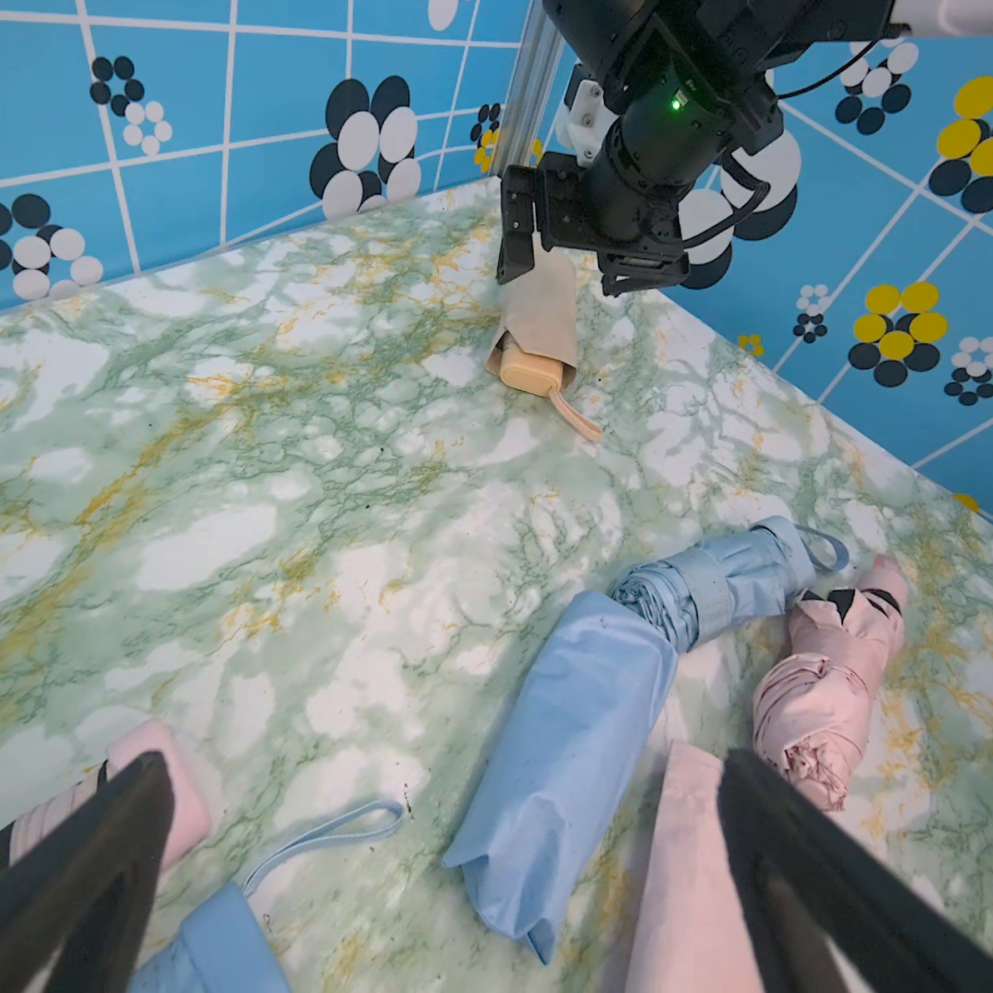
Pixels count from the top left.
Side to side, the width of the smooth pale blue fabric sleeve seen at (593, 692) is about 6 centimetres.
